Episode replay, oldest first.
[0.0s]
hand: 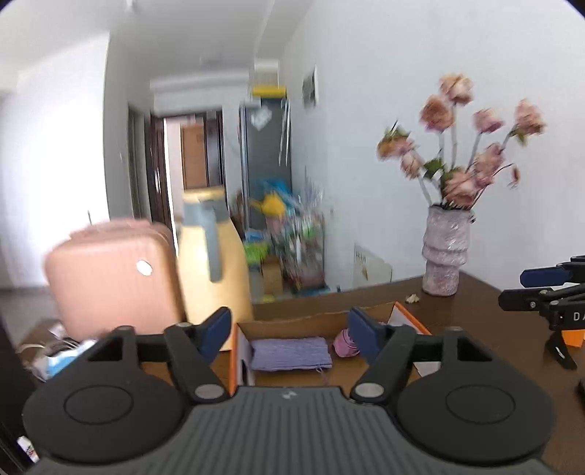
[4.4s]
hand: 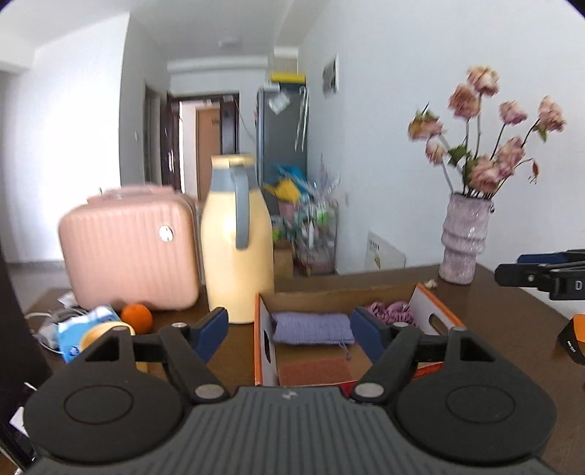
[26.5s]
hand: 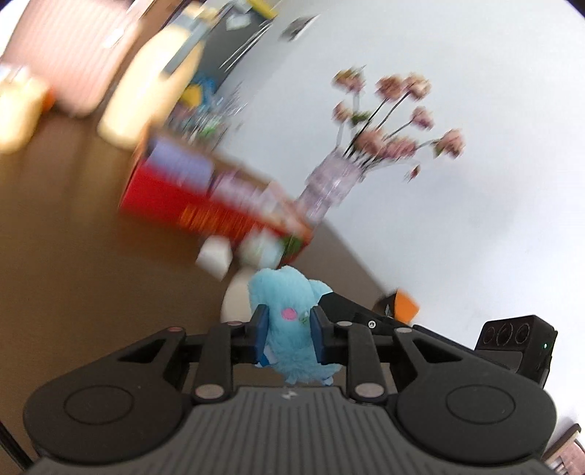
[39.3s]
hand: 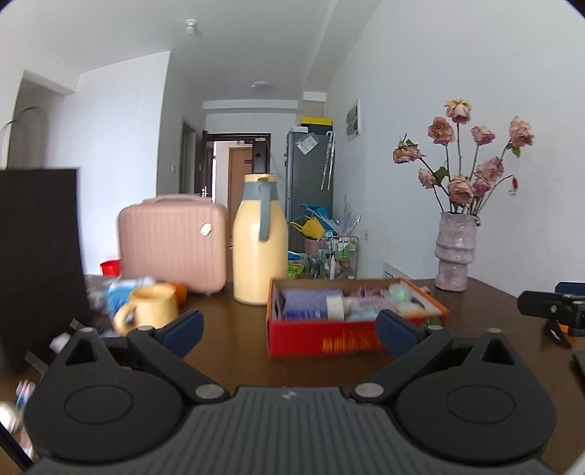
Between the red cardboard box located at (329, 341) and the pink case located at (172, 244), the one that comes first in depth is the red cardboard box.
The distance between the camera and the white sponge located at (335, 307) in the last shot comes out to 51 centimetres.
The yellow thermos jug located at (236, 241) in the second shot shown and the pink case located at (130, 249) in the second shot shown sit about 21 centimetres from each other.
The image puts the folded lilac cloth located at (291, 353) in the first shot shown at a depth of 44 centimetres.
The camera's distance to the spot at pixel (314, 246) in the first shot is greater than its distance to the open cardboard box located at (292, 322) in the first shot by 170 centimetres.
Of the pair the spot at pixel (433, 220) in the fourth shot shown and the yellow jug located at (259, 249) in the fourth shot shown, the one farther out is the spot at pixel (433, 220) in the fourth shot shown.
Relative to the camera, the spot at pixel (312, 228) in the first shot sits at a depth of 211 centimetres.
